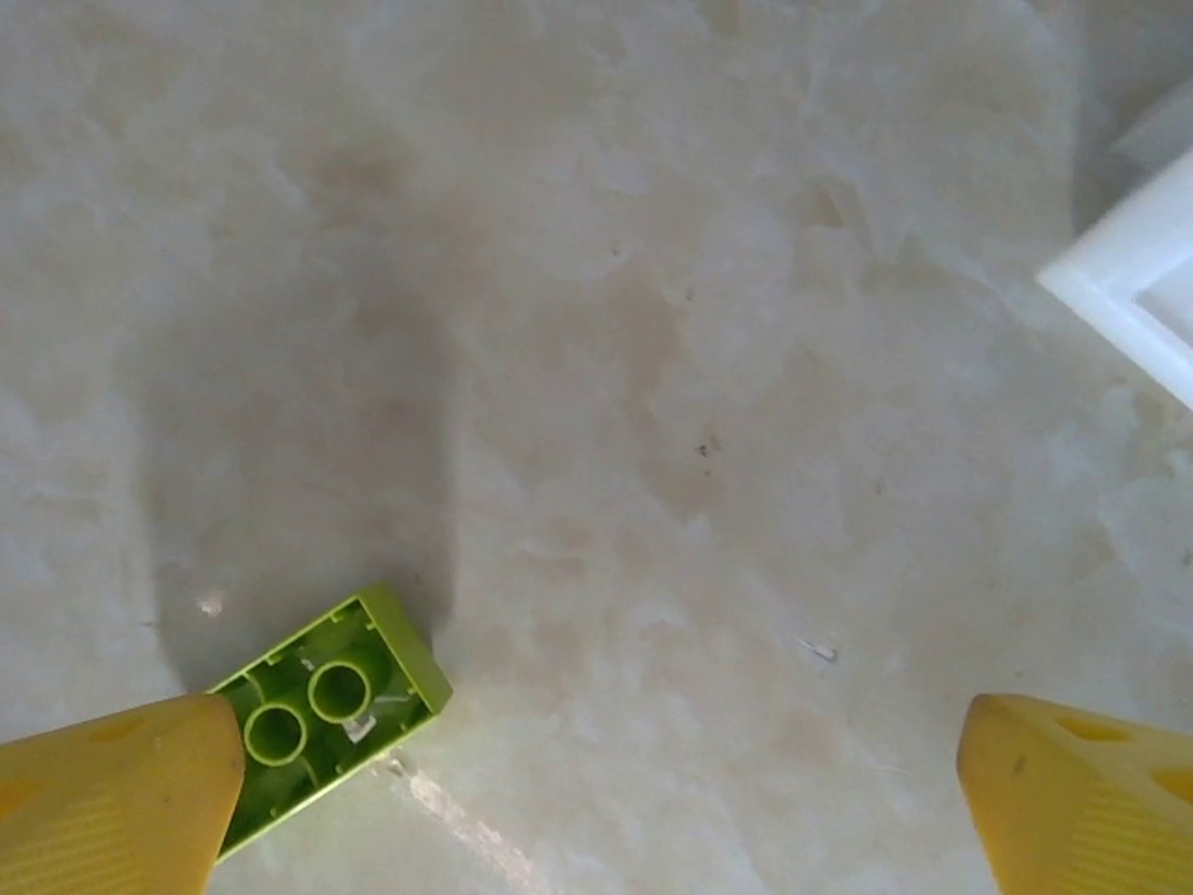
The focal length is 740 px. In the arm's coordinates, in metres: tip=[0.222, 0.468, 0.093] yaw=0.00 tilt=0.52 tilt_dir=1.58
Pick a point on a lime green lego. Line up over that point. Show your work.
Lime green lego: pixel (355, 681)
Where the gripper would land: (600, 627)
Offset right in the picture ≈ -0.055 m
Offset up in the picture ≈ -0.010 m
Picture right, in the arm's axes = (cos(yaw), sin(yaw)) = (cos(0.00), sin(0.00)) = (1.000, 0.000)
Picture up, in the arm's axes = (-sin(yaw), cos(yaw)) = (0.000, 1.000)
Move = offset right × picture right + offset up × picture up = -0.055 × (1.000, 0.000) + (-0.010) × (0.000, 1.000) = (-0.055, -0.010) m
Goal = tip + move = (0.222, 0.468) + (-0.055, -0.010) = (0.167, 0.458) m
Length of the move = √((-0.055)² + (-0.010)²) = 0.056 m
Lined up before the move (within 0.02 m)? 0.056 ≥ 0.02, so no
